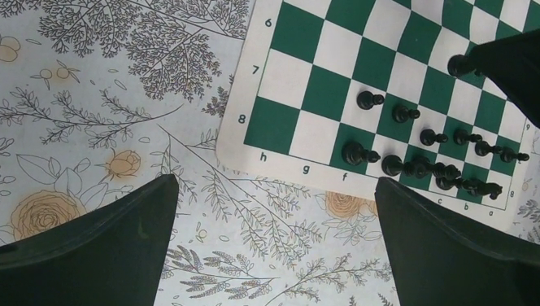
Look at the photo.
Guess how far point column 107, row 86 is from the lens. (Unit: centimeters) No need to be exact. Spell it out.
Twenty-three centimetres
Checking: how far is point column 324, row 176 from my camera right now? (Unit: centimeters) No need to be exact. Spell it out.
Twenty-nine centimetres
So how far away from us is point column 341, row 140 in this picture? (Unit: centimeters) No need to be exact. Spell it out.
Twenty-nine centimetres
Identify whichever of point column 140, row 212 and point column 228, row 16 lies farther from the camera.
Point column 228, row 16
In this photo, does point column 197, row 177 lie less than 10 centimetres from the point the shot was taken from?
Nope
